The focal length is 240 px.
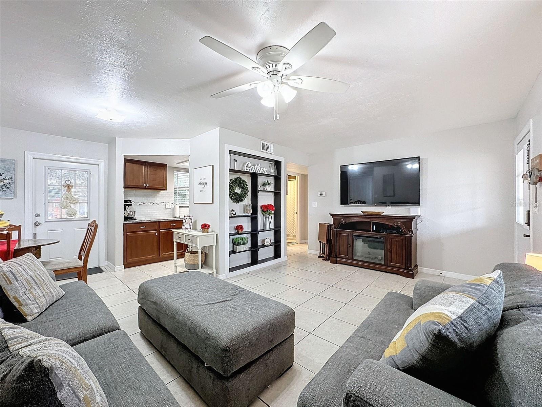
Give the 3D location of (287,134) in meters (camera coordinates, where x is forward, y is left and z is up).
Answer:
(4.27, -0.29, 1.22)

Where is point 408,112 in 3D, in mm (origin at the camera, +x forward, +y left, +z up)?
(3236, -1851, 1221)

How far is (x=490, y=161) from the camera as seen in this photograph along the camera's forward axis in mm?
3699

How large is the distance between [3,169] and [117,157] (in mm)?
1488

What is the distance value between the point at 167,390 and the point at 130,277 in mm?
3503

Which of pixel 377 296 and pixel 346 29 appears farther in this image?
pixel 377 296

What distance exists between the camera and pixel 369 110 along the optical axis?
10.3ft

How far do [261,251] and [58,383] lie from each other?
434 centimetres

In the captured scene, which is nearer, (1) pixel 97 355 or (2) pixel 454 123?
(1) pixel 97 355

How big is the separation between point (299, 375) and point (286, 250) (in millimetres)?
3701

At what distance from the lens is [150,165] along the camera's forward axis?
5.09 meters

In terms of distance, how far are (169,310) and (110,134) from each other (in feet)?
12.1

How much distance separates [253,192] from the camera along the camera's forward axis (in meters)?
4.64

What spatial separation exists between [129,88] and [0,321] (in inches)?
94.3

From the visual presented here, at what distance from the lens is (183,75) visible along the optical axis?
224cm

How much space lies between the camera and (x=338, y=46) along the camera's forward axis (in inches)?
72.4

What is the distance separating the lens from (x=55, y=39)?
1753 millimetres

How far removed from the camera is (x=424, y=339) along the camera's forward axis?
825 millimetres

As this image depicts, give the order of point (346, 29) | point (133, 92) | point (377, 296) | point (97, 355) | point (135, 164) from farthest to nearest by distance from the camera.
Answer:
point (135, 164) > point (377, 296) > point (133, 92) > point (346, 29) > point (97, 355)

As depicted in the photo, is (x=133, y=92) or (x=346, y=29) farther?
(x=133, y=92)

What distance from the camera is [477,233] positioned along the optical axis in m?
3.79

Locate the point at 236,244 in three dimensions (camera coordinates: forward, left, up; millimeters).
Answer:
(4277, 618, -733)

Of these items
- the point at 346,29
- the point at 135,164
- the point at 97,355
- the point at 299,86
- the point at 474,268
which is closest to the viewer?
the point at 97,355
